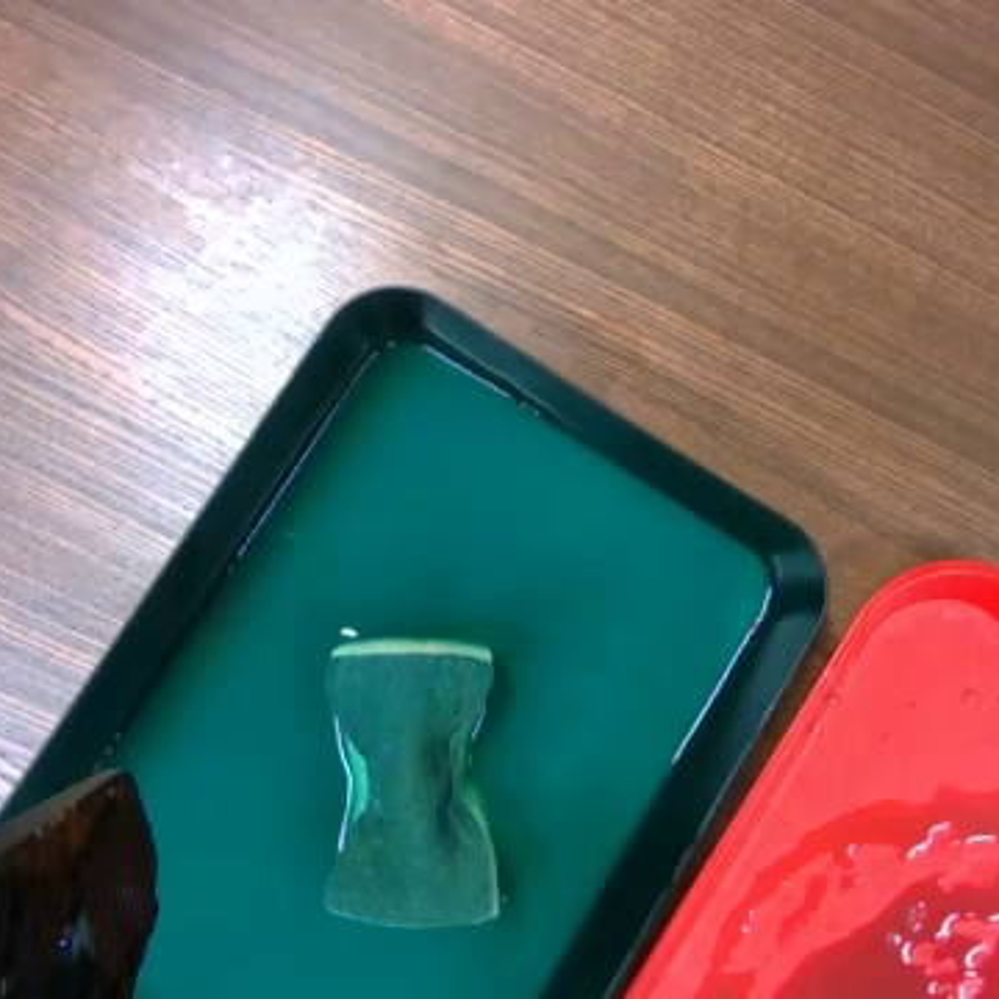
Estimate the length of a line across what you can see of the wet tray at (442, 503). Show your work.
True span ≈ 20.4 cm
Edges: (167, 569), (668, 887)
Apparent span = sqrt((668 - 167)^2 + (887 - 569)^2) = 593 px
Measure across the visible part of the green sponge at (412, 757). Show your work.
True span ≈ 9.3 cm
Edges: (412, 642), (412, 925)
Apparent span = 925 - 642 = 283 px
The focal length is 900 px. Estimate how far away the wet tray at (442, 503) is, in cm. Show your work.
Depth = focal length * true span / apparent span = 900 * 20.4 / 593 = 31.0 cm
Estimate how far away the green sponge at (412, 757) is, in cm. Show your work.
Depth = focal length * true span / apparent span = 900 * 9.3 / 283 = 29.6 cm
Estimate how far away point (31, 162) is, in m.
0.324
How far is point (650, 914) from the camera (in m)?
0.318
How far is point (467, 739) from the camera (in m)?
0.312
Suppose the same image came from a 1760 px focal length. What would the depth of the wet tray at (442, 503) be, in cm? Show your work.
Depth = focal length * true span / apparent span = 1760 * 20.4 / 593 = 60.5 cm
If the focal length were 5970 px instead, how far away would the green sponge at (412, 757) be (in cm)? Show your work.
Depth = focal length * true span / apparent span = 5970 * 9.3 / 283 = 196.2 cm
